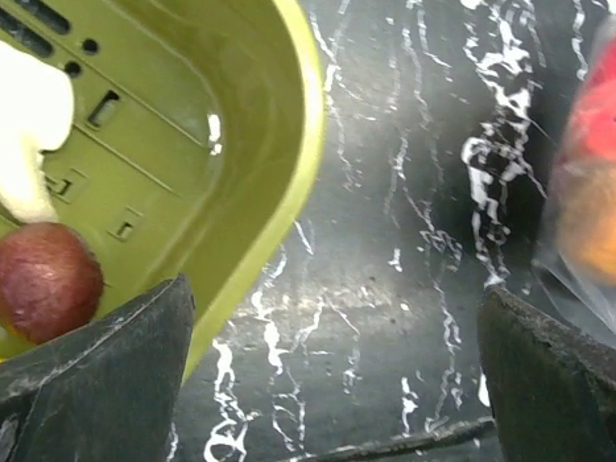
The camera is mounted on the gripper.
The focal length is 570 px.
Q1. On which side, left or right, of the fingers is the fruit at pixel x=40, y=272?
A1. left

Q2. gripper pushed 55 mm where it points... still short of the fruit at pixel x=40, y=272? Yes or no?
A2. yes

